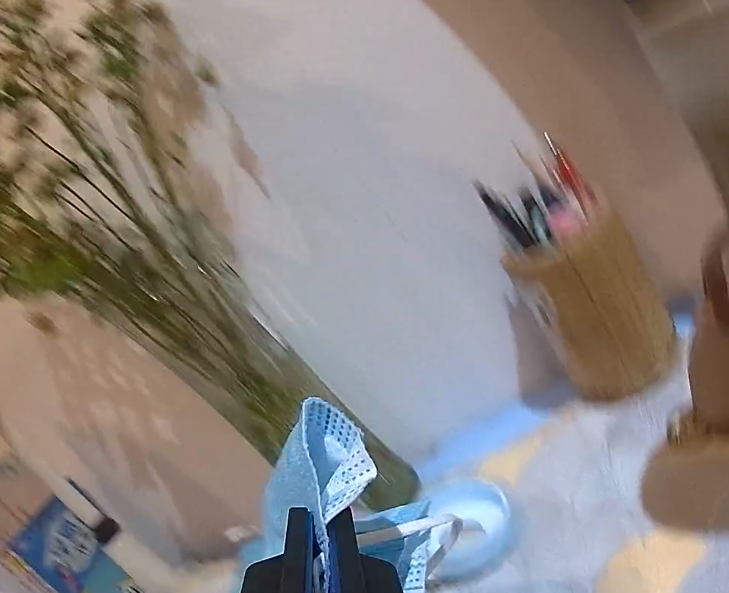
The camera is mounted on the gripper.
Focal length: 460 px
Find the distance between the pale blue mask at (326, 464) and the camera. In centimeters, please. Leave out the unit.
13.8
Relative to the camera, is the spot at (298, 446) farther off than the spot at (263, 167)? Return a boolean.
false
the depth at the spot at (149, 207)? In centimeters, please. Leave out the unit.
31.7
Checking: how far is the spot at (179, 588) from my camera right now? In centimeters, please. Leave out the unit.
39.9
